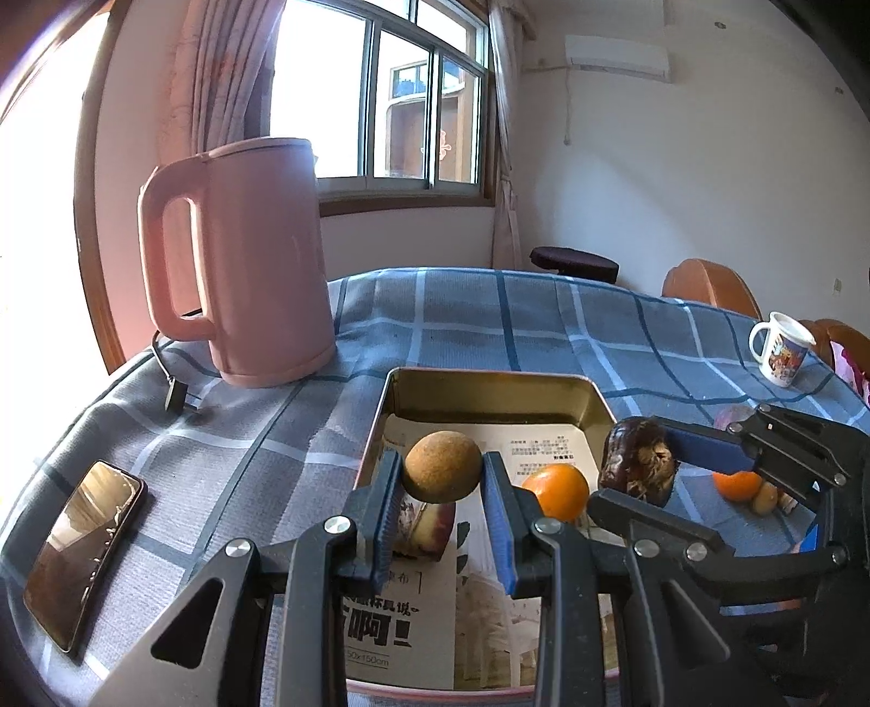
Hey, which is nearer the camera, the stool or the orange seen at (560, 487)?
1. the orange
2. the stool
1. the orange
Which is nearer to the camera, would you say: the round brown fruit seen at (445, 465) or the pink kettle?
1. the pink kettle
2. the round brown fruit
2. the round brown fruit
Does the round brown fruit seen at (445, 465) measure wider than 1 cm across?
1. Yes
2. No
1. Yes
